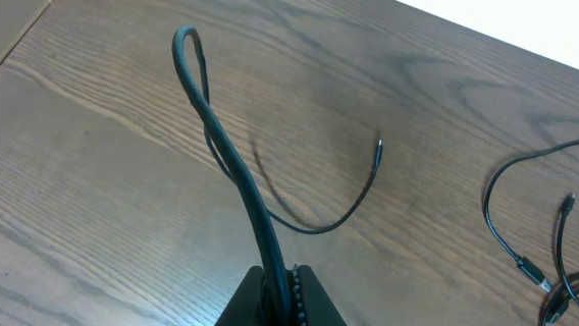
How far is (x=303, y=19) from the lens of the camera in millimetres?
496

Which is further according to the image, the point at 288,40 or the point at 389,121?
the point at 288,40

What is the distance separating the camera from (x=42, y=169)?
432 millimetres

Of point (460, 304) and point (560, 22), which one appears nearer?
point (460, 304)

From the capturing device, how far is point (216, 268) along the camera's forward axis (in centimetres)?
39.7

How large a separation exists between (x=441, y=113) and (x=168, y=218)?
38.6cm

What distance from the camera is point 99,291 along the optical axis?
1.278 ft

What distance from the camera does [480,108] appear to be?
0.455 meters

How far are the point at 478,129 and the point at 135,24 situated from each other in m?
0.516

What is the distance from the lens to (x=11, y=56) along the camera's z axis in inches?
18.93

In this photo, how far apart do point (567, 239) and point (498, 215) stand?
83 millimetres

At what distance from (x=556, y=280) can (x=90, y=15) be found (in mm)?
729

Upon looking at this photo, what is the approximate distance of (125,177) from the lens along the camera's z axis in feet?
1.407

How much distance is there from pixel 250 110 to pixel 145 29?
212mm

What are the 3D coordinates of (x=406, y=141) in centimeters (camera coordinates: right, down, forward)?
(15.4, -2.9, 44.2)

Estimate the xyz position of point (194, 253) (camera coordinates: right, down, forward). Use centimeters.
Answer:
(-11.7, 11.1, 40.2)

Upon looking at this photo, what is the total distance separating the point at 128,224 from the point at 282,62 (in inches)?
11.86

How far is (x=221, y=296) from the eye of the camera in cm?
38.8

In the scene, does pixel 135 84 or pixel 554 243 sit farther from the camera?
pixel 135 84

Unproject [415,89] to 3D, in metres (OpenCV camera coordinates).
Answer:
(0.174, -0.102, 0.463)

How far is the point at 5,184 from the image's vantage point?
1.399 feet
